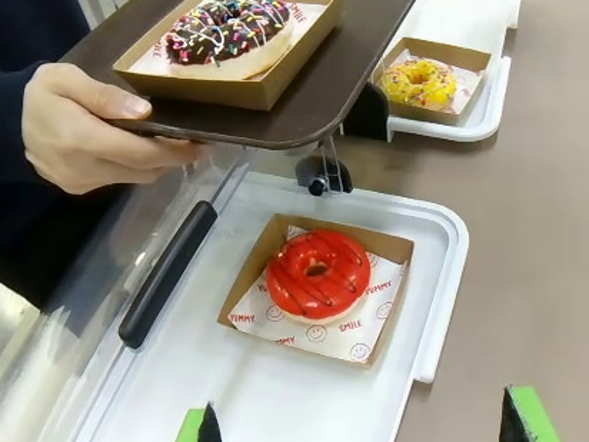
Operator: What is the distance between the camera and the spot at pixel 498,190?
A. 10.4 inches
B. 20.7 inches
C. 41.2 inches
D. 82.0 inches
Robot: B
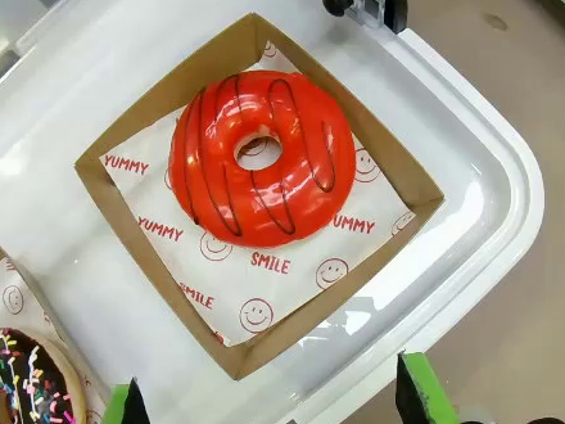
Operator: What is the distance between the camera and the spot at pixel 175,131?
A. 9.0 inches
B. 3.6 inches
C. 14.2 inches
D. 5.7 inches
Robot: A
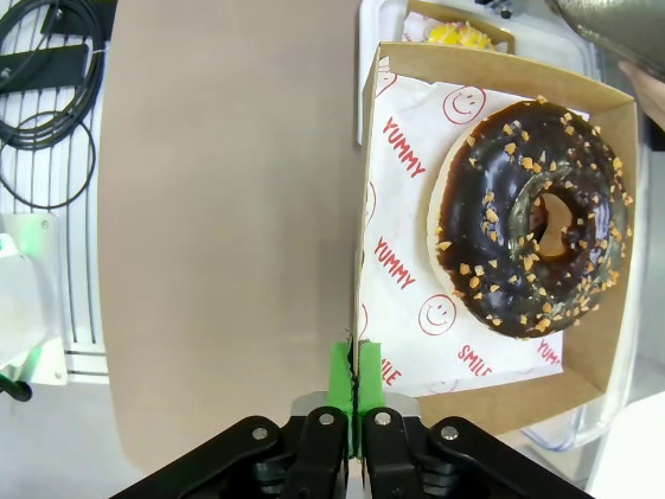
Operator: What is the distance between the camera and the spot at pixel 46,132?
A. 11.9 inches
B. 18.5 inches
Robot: B
